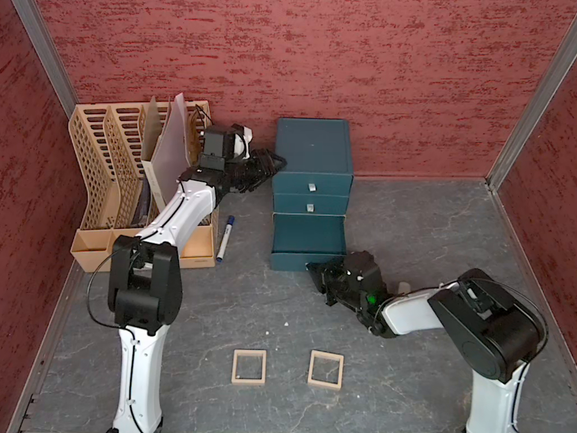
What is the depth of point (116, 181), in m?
1.050
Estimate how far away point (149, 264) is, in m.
0.620
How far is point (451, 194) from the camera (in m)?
1.203
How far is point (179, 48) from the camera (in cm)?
94.7
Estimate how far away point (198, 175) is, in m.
0.755
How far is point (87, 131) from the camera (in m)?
1.059
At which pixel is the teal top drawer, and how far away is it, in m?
(336, 184), 0.962 m
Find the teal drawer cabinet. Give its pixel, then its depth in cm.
(316, 179), 96.3 cm
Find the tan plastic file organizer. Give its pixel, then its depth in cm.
(108, 138), 99.1 cm
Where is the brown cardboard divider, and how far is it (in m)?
(150, 114), 0.995 m
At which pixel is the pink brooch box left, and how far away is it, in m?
(248, 366), 0.880 m
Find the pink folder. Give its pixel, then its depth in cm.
(172, 152), 94.5 cm
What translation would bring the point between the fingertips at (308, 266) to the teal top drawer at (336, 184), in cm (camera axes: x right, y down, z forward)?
6.4, -19.6, -1.9
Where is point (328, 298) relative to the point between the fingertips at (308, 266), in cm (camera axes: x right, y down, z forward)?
4.0, 6.2, -7.5
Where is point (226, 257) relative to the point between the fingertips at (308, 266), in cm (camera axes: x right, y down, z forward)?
-20.7, -1.5, 6.7
